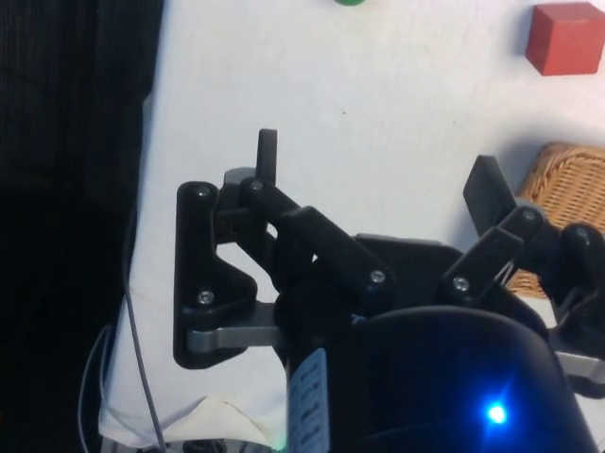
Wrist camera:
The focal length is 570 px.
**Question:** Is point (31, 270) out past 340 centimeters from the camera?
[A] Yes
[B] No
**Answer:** B

